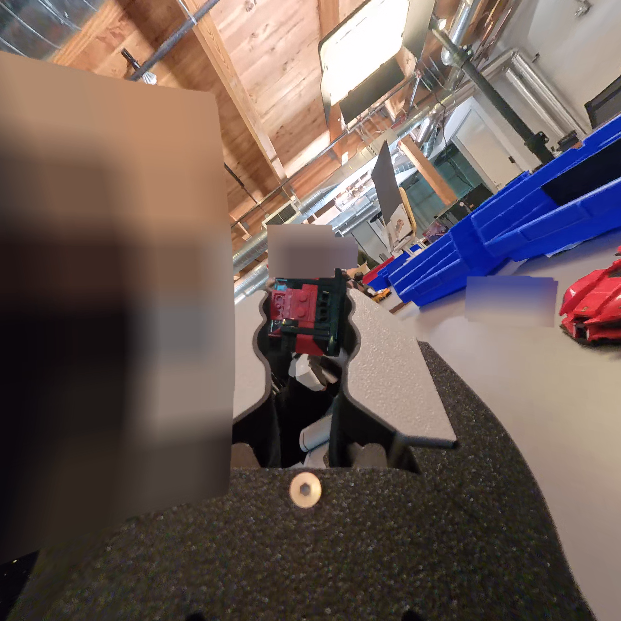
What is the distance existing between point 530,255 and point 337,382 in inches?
13.88

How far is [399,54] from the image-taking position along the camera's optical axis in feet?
12.47

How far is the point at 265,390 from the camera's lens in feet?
0.24

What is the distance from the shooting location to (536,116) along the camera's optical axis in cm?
449.8

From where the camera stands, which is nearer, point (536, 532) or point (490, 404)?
point (536, 532)

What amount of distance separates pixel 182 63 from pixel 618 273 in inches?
135.69

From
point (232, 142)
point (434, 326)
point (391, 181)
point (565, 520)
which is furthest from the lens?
point (232, 142)

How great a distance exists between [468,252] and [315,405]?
0.36 metres

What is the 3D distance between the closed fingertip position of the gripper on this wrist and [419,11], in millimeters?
992

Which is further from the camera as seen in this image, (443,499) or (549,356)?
(549,356)

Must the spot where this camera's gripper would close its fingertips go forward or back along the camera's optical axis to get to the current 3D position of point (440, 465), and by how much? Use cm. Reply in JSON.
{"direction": "back", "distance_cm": 8.7}

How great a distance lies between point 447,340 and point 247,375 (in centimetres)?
32.3

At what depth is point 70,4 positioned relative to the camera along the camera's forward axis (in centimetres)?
120.3

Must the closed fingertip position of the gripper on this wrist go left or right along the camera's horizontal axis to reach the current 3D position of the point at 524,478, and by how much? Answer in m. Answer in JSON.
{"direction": "right", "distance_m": 0.048}

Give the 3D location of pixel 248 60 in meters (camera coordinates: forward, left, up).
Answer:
(2.711, 0.644, 2.603)

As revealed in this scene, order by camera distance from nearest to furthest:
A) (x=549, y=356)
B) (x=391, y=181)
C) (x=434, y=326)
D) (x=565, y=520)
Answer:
(x=565, y=520), (x=549, y=356), (x=434, y=326), (x=391, y=181)

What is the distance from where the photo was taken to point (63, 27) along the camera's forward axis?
1.25 meters

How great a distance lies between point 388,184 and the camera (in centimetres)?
124.4

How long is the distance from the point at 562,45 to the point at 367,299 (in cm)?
638.1

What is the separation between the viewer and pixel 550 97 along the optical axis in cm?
413.4

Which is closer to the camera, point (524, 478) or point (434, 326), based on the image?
point (524, 478)

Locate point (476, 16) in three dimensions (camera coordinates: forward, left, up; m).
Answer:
(3.793, -2.418, 4.288)

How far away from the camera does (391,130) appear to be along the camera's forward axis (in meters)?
4.67

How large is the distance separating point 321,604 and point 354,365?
0.05 meters

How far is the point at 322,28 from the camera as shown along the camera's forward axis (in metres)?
2.82

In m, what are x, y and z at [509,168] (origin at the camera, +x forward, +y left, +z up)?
(4.991, -3.813, 2.723)

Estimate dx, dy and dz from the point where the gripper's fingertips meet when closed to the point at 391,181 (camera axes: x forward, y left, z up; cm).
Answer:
(106.5, -37.6, 59.1)
